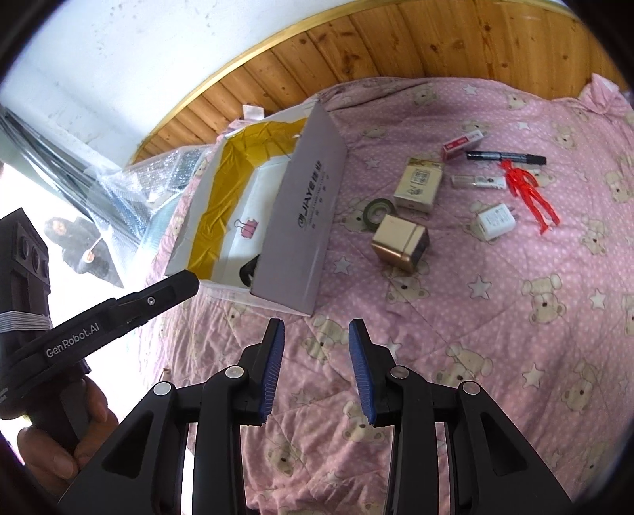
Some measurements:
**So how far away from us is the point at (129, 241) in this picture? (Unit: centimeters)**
I'd say 92.4 centimeters.

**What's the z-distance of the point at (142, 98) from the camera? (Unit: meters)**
Depth: 0.529 meters.

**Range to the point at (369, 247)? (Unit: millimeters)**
321 millimeters, roughly.

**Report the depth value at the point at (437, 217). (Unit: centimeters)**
Depth: 28.3 centimeters.

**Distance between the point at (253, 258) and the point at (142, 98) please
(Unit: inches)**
28.7 inches or so.

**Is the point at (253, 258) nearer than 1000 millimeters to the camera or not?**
yep

